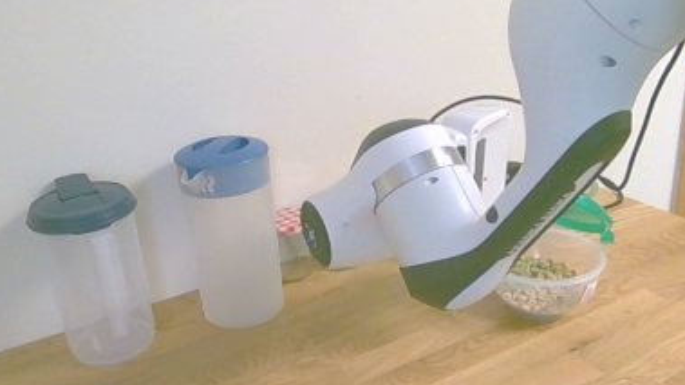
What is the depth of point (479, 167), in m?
0.794
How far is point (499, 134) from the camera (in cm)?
79.2
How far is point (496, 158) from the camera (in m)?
0.802
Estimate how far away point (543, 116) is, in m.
0.504
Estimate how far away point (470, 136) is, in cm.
75.4
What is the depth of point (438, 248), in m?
0.614
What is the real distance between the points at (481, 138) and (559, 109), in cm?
28.8
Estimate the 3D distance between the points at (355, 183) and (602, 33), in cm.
27.6
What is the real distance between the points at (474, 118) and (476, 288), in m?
0.223
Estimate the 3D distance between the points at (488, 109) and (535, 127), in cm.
27.5
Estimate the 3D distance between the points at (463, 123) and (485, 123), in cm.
2.4
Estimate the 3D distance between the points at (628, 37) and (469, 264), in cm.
22.3
